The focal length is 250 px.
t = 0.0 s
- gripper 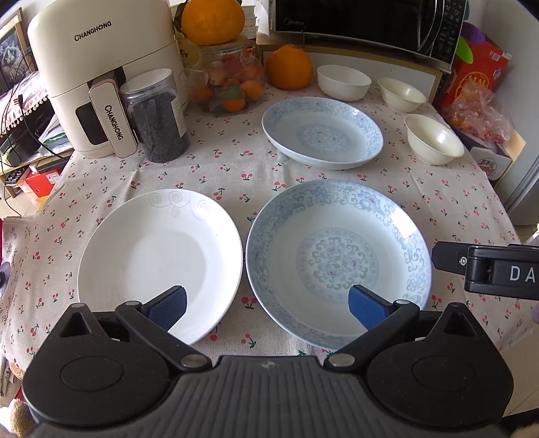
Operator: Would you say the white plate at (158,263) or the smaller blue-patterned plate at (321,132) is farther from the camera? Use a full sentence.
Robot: Of the white plate at (158,263) and the smaller blue-patterned plate at (321,132), the camera is farther from the smaller blue-patterned plate.
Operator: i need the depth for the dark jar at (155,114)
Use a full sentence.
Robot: The depth of the dark jar at (155,114) is 10.5 in.
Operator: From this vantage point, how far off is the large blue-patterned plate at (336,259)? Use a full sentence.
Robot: The camera depth at the large blue-patterned plate at (336,259) is 9.1 in.
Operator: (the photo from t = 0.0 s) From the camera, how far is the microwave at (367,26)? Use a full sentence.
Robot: Along the camera's viewing axis, the microwave at (367,26) is 14.1 in out.
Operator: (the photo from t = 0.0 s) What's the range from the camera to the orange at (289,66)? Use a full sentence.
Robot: From the lens, the orange at (289,66) is about 15.7 in away.
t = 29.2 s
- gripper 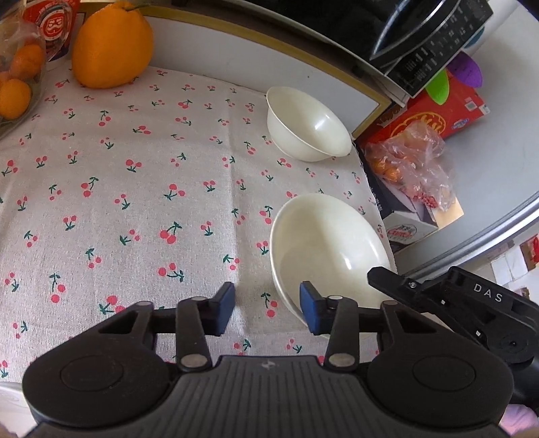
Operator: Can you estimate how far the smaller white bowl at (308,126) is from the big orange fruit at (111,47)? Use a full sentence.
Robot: distance from the big orange fruit at (111,47) to the smaller white bowl at (308,126) is roughly 9.7 in
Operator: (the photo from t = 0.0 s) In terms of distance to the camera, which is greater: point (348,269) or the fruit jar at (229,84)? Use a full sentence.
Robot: Of point (348,269) and the fruit jar at (229,84), the more distant from the viewpoint is the fruit jar at (229,84).
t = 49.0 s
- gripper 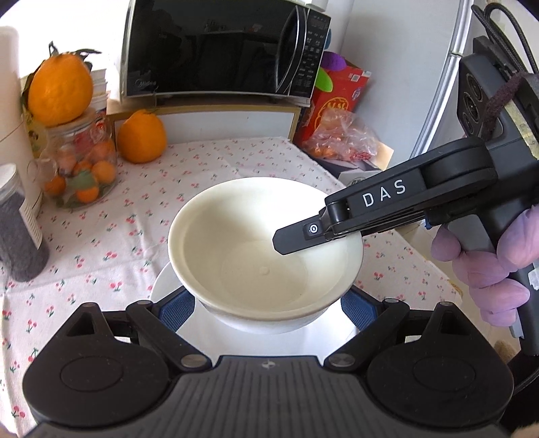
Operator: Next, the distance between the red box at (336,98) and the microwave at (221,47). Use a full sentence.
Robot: The distance separating the red box at (336,98) and the microwave at (221,47) is roughly 18.8 in.
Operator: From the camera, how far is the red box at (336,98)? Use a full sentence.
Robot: Looking through the camera, the red box at (336,98) is about 27.5 in away.
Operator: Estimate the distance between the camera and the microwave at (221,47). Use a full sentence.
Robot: In camera coordinates, the microwave at (221,47) has a depth of 13.4 in.
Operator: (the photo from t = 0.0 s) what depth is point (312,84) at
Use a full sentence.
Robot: The estimated depth of point (312,84) from the camera is 18.5 in.
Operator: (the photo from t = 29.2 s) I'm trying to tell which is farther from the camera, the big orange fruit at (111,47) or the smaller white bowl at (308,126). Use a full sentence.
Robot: Measured from the camera, the farther of the big orange fruit at (111,47) and the smaller white bowl at (308,126) is the smaller white bowl.
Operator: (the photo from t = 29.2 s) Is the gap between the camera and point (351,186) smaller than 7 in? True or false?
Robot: false
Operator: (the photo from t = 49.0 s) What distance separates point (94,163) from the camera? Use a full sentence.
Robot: Looking through the camera, point (94,163) is about 10.5 in away.
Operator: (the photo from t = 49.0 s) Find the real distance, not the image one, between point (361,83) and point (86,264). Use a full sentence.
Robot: Taking depth into account, point (361,83) and point (86,264) are 34.1 in apart.
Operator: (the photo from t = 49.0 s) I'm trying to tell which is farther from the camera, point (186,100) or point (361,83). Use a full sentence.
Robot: Seen from the camera, of point (186,100) and point (361,83) the further one is point (361,83).
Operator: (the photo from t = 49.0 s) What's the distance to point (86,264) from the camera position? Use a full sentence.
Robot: The depth of point (86,264) is 8.5 in.
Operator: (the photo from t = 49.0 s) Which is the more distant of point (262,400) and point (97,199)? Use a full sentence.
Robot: Of the pair point (262,400) and point (97,199), the one farther out is point (97,199).
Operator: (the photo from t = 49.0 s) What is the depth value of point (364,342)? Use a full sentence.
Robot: The z-distance from the camera to point (364,342) is 2.6 in.
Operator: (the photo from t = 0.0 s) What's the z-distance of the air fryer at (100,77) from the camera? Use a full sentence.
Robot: Looking through the camera, the air fryer at (100,77) is about 8.9 in away.
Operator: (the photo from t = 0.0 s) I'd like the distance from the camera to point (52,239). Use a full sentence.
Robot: Seen from the camera, point (52,239) lies at a depth of 10.0 in.
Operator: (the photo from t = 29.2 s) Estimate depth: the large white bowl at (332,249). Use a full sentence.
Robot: Looking through the camera, the large white bowl at (332,249) is about 8.4 in away.
